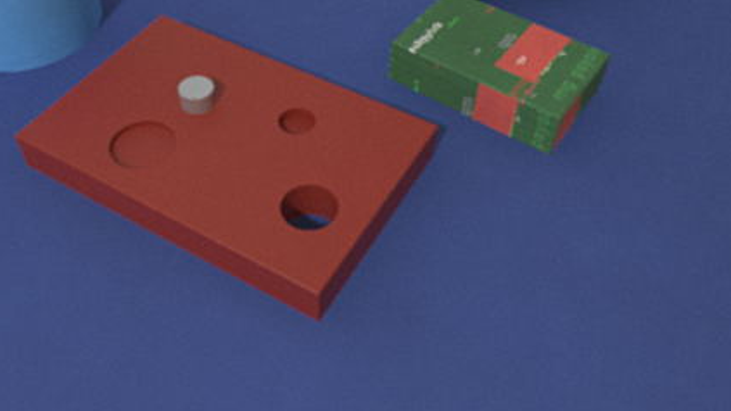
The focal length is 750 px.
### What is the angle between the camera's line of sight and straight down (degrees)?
39°

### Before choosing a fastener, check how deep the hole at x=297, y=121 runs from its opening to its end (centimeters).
0.6 cm

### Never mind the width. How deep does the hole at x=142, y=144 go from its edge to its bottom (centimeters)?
0.3 cm

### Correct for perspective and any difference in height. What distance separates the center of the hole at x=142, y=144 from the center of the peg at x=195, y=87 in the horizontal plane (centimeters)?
3.2 cm

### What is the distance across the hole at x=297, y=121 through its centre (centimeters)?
1.6 cm

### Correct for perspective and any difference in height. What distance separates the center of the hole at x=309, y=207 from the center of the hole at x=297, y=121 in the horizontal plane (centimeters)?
4.7 cm

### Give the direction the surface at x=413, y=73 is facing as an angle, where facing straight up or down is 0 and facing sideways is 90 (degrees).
90°

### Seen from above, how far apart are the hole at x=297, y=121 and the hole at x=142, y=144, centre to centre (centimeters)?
6.5 cm

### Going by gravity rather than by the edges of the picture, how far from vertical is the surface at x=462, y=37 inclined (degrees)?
90°

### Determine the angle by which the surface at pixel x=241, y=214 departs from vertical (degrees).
90°

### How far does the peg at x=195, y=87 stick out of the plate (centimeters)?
0.9 cm

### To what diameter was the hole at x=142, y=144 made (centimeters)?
2.8 cm

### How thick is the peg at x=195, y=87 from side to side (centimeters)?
1.5 cm

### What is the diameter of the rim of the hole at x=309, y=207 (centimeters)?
2.3 cm

